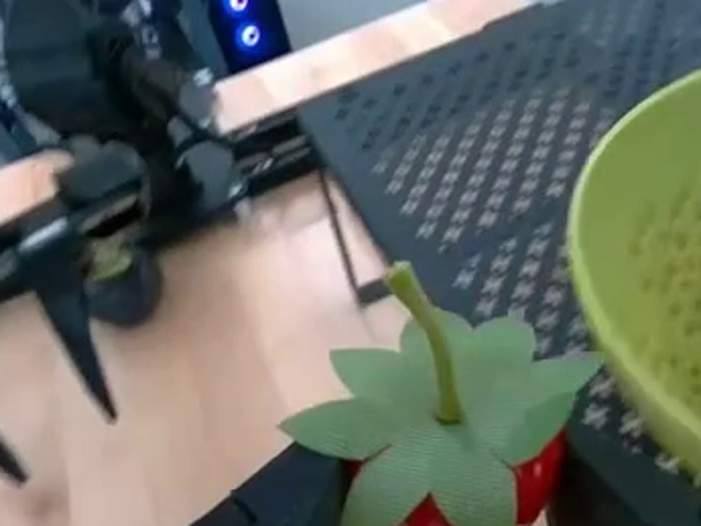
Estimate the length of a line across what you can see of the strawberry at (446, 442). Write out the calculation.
True span ≈ 3.2 cm
Edges: (351, 396), (552, 493)
Span in the image = √((552 - 351)² + (493 - 396)²) = 223 px
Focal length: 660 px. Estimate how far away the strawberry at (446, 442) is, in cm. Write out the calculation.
Distance from the camera = focal length · true span / span in the image = 660 · 3.2 / 223 = 9.5 cm
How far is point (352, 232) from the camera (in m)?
0.49
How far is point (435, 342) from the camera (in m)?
0.09
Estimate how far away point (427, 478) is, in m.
0.09
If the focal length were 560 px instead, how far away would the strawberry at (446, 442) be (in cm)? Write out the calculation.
Distance from the camera = focal length · true span / span in the image = 560 · 3.2 / 223 = 8.0 cm
